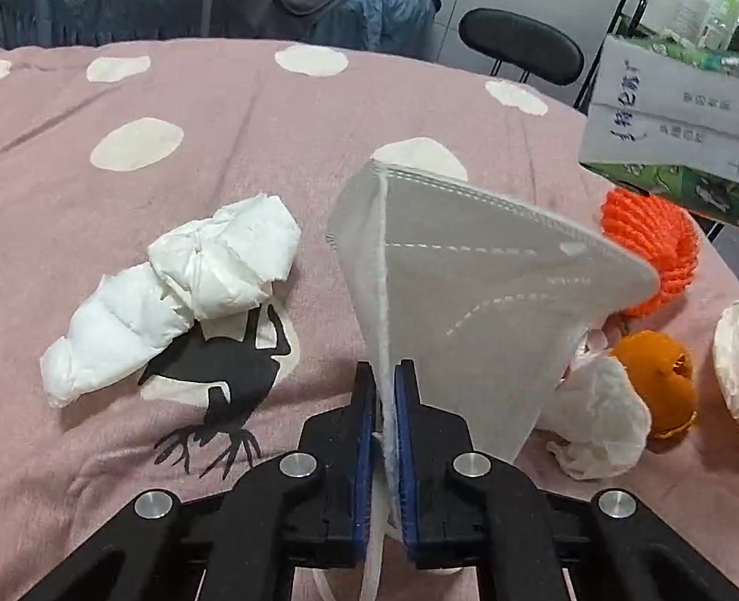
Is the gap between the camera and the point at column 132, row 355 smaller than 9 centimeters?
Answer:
no
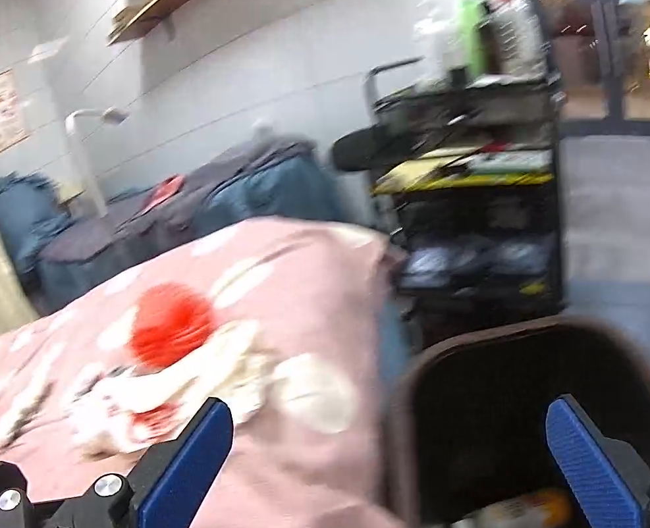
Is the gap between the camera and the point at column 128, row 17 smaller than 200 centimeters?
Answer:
yes
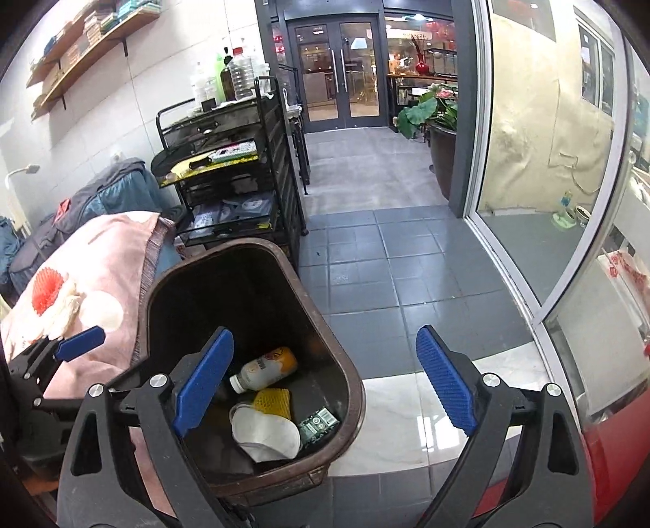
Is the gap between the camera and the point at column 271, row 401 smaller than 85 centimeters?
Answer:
yes
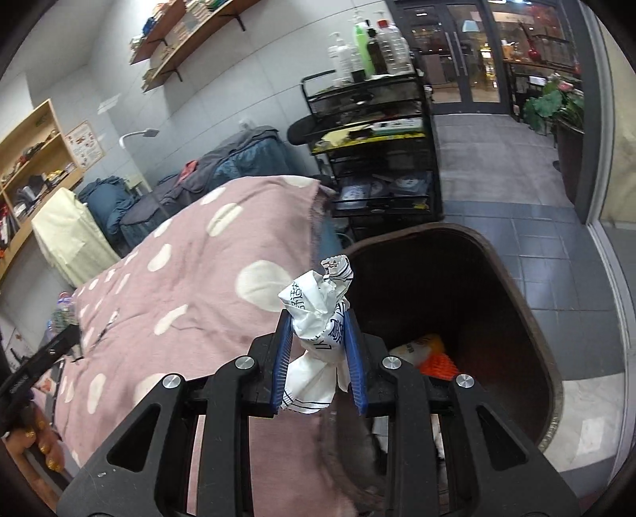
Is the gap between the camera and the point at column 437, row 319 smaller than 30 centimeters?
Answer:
no
